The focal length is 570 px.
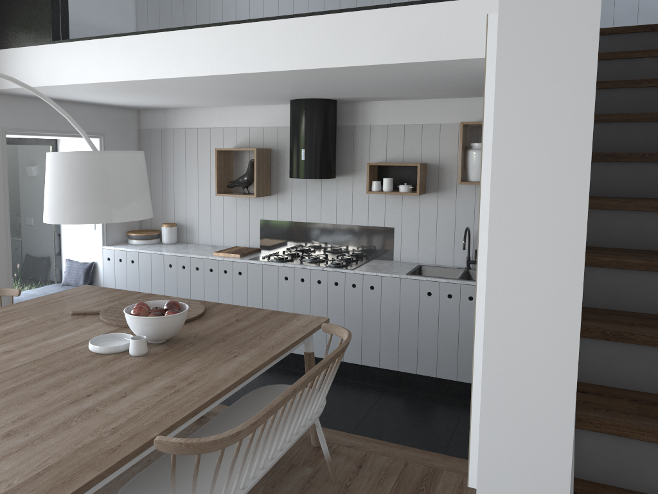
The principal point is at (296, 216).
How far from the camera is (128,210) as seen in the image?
232 centimetres

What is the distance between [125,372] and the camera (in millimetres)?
2419

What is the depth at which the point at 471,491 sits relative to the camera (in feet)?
9.37

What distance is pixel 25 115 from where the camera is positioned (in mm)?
4827

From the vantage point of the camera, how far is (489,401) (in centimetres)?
117

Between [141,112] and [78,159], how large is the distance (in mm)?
4015

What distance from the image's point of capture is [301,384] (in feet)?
7.17

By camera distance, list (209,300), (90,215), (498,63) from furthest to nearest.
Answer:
(209,300) → (90,215) → (498,63)

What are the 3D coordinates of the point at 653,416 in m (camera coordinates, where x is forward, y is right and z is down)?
(1.61, 1.02, 0.57)

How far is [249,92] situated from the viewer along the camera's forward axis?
4.39 m

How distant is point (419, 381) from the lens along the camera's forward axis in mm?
4444

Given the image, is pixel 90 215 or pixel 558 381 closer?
pixel 558 381

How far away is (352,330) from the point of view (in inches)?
183

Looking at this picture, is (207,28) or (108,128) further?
(108,128)

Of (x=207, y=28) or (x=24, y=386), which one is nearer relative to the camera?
(x=24, y=386)

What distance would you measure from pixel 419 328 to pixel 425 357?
0.75 feet

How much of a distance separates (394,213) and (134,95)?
2413mm

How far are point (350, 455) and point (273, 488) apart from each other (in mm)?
528

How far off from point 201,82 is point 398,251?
2.30 meters

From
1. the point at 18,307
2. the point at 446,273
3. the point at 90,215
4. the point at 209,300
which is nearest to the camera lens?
the point at 90,215

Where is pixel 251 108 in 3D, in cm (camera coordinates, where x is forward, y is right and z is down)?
(551, -44, -105)

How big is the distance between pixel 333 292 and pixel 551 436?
140 inches

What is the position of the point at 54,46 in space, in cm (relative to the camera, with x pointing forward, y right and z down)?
(397, -169, -119)
